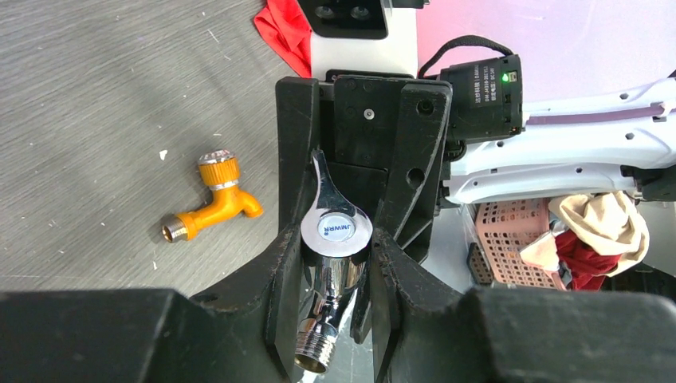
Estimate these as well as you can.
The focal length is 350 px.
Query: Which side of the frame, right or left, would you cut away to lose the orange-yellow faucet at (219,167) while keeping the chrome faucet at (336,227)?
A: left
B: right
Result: A: left
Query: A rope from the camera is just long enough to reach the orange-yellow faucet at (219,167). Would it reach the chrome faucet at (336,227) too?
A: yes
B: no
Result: A: yes
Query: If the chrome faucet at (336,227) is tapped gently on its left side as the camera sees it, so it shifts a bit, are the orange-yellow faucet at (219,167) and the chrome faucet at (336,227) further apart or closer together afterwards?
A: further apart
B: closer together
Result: A: further apart
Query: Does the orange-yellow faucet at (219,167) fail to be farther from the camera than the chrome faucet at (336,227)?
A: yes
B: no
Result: B: no
